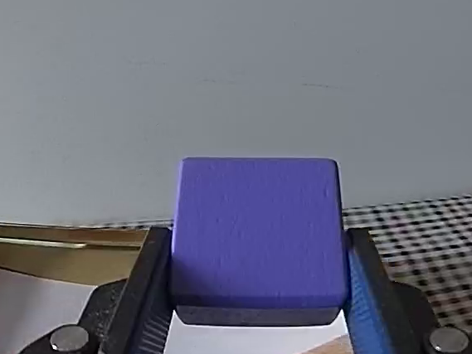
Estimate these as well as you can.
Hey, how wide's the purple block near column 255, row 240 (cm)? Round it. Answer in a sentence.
A grasp on the purple block near column 255, row 240 requires a jaw opening of about 4 cm.
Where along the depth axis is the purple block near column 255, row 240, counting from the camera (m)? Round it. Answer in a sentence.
The purple block near column 255, row 240 has a depth from the camera of 0.11 m.
